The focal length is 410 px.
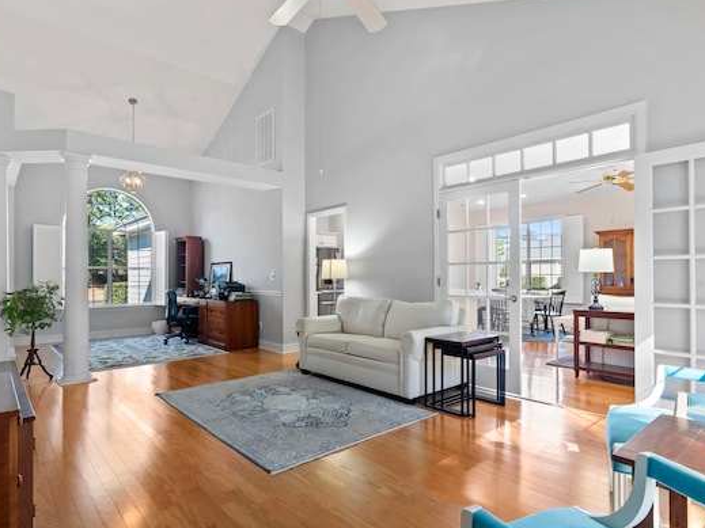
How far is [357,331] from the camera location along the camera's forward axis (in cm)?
492

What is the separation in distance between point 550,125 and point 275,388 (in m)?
3.63

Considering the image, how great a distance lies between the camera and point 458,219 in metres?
4.56

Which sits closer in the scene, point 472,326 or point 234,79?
point 472,326

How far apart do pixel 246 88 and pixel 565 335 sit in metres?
7.12

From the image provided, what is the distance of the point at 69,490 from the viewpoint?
2.29m

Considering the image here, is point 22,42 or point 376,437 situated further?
point 22,42

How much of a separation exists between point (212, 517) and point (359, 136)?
4.69 m

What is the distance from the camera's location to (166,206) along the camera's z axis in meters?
8.81

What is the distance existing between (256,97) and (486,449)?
250 inches

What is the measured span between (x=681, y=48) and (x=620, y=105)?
478 millimetres

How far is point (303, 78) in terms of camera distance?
6.60 metres

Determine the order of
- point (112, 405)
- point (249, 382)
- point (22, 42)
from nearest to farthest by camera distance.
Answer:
point (112, 405)
point (249, 382)
point (22, 42)

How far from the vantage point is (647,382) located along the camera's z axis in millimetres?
3101

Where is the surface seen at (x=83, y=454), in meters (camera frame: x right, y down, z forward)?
(-1.81, 1.29, 2.76)

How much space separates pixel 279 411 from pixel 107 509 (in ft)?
5.11

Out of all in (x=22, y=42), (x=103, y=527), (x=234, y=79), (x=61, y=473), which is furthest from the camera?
(x=234, y=79)

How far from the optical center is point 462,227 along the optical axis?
4.49m

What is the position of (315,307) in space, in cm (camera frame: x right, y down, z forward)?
(-57, 69, 650)

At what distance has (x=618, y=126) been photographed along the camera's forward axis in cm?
338

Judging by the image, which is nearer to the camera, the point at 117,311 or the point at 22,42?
the point at 22,42

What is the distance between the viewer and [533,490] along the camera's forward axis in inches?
89.6

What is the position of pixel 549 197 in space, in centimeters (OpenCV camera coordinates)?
(402, -135, 849)
